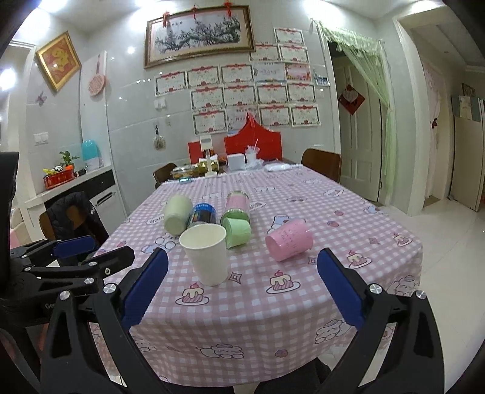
> Looking at the picture, would you say the pink cup seen at (290,240) is left or right of the white paper cup seen at (197,251)?
Right.
> How should the green cup seen at (238,229) be displaced, using the camera's left/right, up/down and forward/back directions, so that it sits where the white paper cup seen at (197,251) is?
Left: 5.4 centimeters; down: 1.2 centimeters; back: 11.8 centimeters.
> is a 2 centimeters opening between the fingers too small for the pink cup seen at (290,240)?
Yes.
